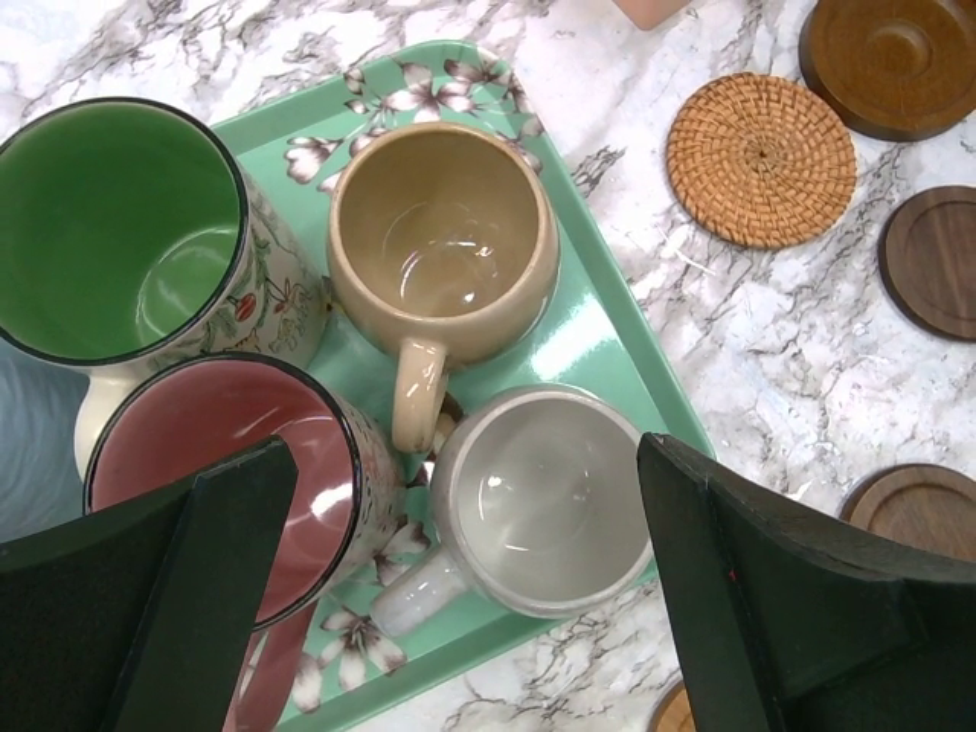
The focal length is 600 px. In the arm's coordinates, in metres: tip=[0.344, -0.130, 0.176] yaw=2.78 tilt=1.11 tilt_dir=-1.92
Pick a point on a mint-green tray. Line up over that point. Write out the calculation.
Mint-green tray: at (595, 343)
Where the gripper would land: (475, 471)
Gap right in the picture ~ 0.060 m
Gap up in the picture ~ 0.072 m
Picture right, in the arm's axes = (cos(yaw), sin(yaw)) = (cos(2.78), sin(2.78)) = (-0.935, 0.354)
Picture up, in the arm's axes = (-sin(yaw), cos(yaw)) = (-0.354, -0.935)
Move = gap right * picture right + gap up * picture up = 0.060 * (-0.935, 0.354) + 0.072 * (-0.354, -0.935) = (-0.082, -0.046) m
Goal = tip + move = (0.344, -0.130) + (-0.082, -0.046) = (0.262, -0.176) m
Distance to move = sqrt((-0.082)**2 + (-0.046)**2) = 0.094 m
Already lined up (within 0.02 m)? 0.094 >= 0.02, so no
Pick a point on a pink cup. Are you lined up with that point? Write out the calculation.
Pink cup: at (205, 407)
Where the gripper would land: (475, 471)
Gap right in the picture ~ -0.096 m
Gap up in the picture ~ 0.021 m
Picture right, in the arm's axes = (cos(yaw), sin(yaw)) = (cos(2.78), sin(2.78)) = (-0.935, 0.354)
Picture up, in the arm's axes = (-sin(yaw), cos(yaw)) = (-0.354, -0.935)
Move = gap right * picture right + gap up * picture up = -0.096 * (-0.935, 0.354) + 0.021 * (-0.354, -0.935) = (0.082, -0.054) m
Goal = tip + move = (0.344, -0.130) + (0.082, -0.054) = (0.426, -0.184) m
Distance to move = sqrt(0.082**2 + (-0.054)**2) = 0.098 m
Lined up (within 0.02 m)? 0.098 >= 0.02, so no
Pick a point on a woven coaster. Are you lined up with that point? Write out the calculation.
Woven coaster: at (760, 153)
Where the gripper would land: (475, 471)
Gap right in the picture ~ 0.156 m
Gap up in the picture ~ 0.180 m
Picture right, in the arm's axes = (cos(yaw), sin(yaw)) = (cos(2.78), sin(2.78)) = (-0.935, 0.354)
Picture up, in the arm's axes = (-sin(yaw), cos(yaw)) = (-0.354, -0.935)
Move = gap right * picture right + gap up * picture up = 0.156 * (-0.935, 0.354) + 0.180 * (-0.354, -0.935) = (-0.210, -0.113) m
Goal = tip + move = (0.344, -0.130) + (-0.210, -0.113) = (0.134, -0.243) m
Distance to move = sqrt((-0.210)**2 + (-0.113)**2) = 0.238 m
Lined up (within 0.02 m)? 0.238 >= 0.02, so no
